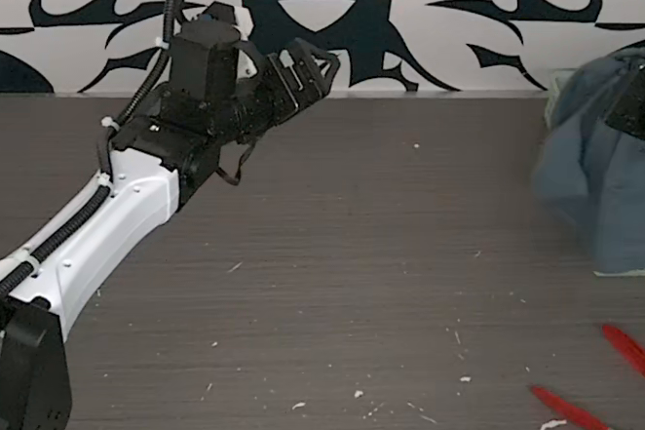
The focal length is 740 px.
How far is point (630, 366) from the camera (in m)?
0.932
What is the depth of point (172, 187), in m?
0.620
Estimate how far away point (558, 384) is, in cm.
91.5
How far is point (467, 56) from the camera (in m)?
1.228
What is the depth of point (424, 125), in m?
1.258
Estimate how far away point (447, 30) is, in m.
1.196
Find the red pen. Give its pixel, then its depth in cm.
(638, 357), 92.7 cm
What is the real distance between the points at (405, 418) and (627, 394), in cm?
27.6
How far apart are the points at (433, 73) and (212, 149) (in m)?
0.683
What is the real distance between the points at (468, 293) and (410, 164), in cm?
24.5
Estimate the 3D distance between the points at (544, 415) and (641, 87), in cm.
43.7
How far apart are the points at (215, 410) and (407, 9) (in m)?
0.664
